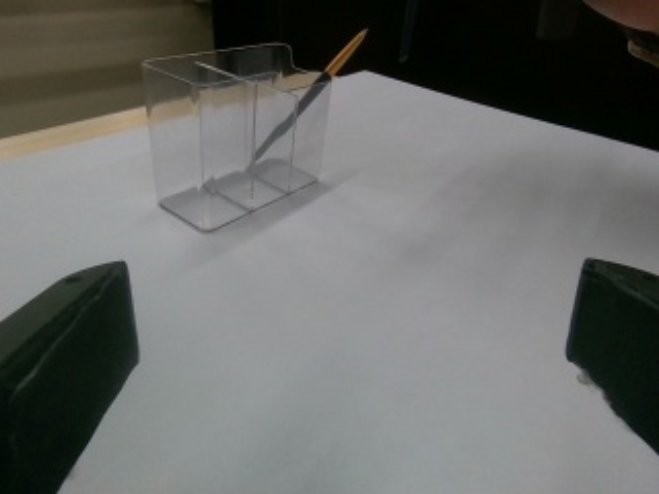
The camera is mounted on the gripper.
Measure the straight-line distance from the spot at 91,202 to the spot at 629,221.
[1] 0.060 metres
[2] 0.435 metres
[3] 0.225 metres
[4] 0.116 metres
2
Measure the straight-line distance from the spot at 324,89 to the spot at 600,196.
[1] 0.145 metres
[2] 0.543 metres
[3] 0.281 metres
3
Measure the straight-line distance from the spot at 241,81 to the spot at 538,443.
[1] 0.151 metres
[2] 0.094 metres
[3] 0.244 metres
3
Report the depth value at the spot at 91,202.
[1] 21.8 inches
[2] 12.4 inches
2
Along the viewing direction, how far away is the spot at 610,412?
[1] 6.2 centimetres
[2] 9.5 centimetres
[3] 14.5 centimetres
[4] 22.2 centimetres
4
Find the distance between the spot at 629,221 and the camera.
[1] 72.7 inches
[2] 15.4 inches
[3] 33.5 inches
2
